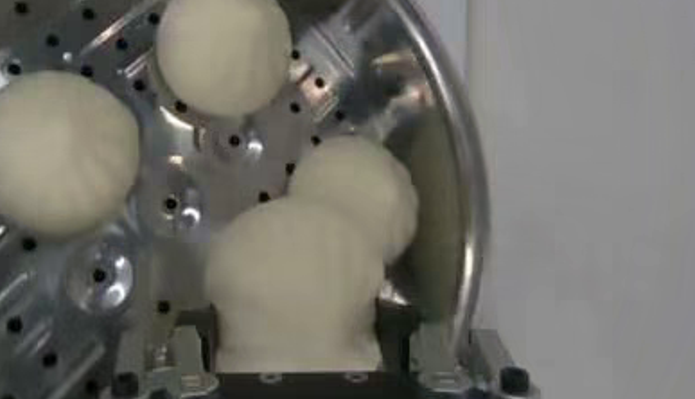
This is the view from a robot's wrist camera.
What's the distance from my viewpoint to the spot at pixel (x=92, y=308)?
~27.8 cm
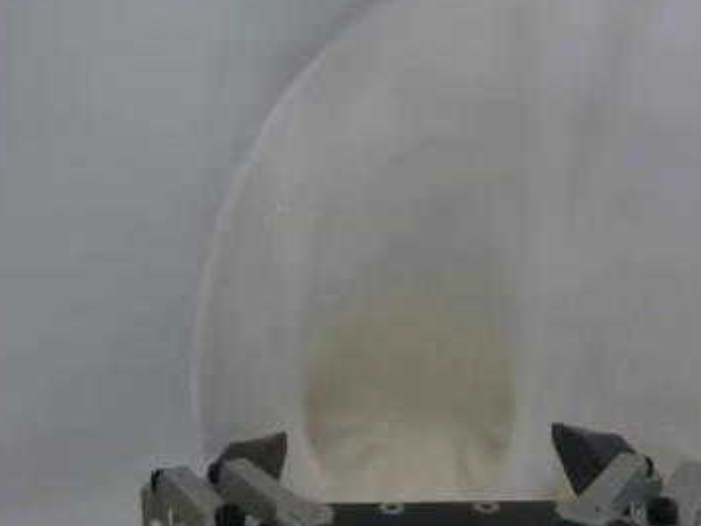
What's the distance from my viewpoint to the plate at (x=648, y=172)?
~25.9 cm
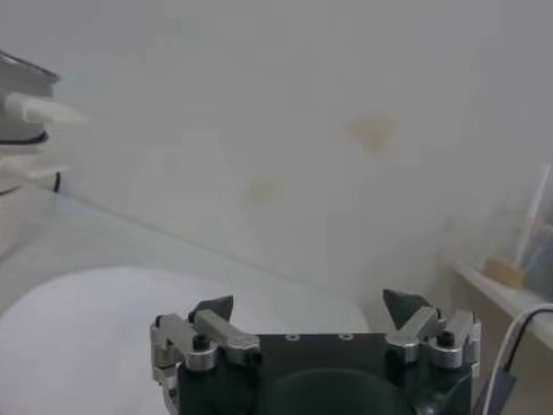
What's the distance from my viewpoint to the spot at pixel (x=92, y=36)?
~68.2 cm
